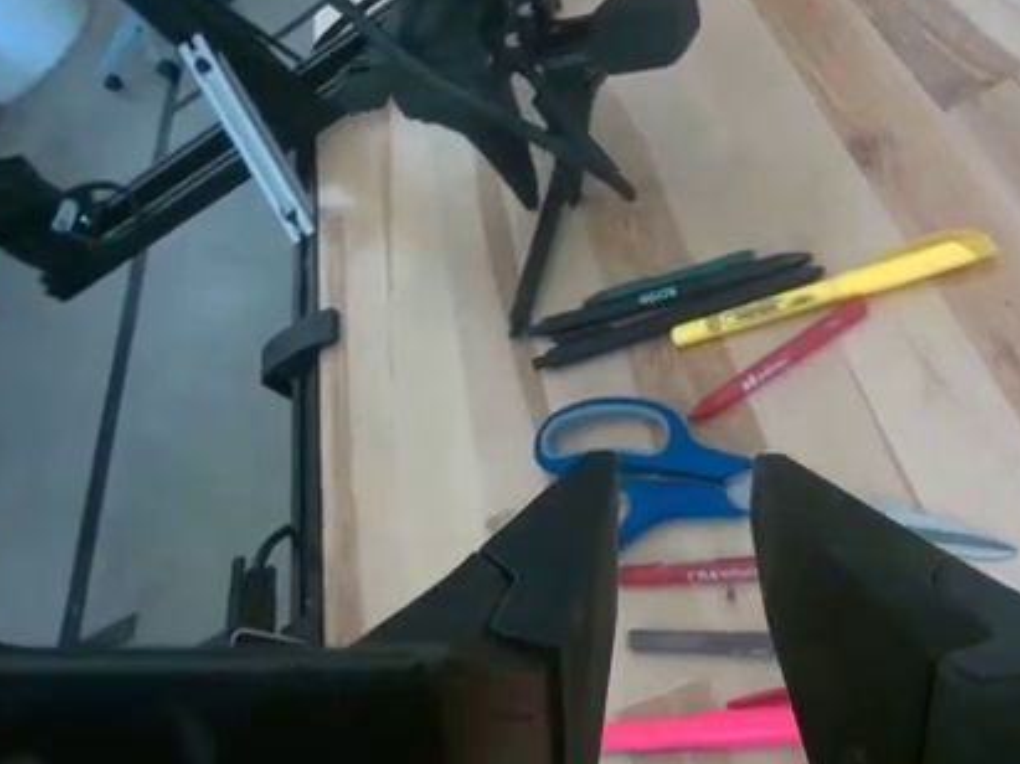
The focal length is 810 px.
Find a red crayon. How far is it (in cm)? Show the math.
Location: (802, 343)
Opposite edges: (689, 421), (866, 301)
Span in the image = √((866 - 689)² + (421 - 301)²) = 214 px
True span ≈ 8.9 cm
Distance from the camera = focal length · true span / span in the image = 810 · 8.9 / 214 = 33.7 cm
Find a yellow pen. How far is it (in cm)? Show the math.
Location: (941, 251)
Opposite edges: (674, 334), (989, 237)
Span in the image = √((989 - 674)² + (334 - 237)²) = 330 px
True span ≈ 13.5 cm
Distance from the camera = focal length · true span / span in the image = 810 · 13.5 / 330 = 33.1 cm
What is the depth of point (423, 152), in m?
0.545
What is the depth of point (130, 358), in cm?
225.0
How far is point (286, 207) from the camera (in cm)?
56.5
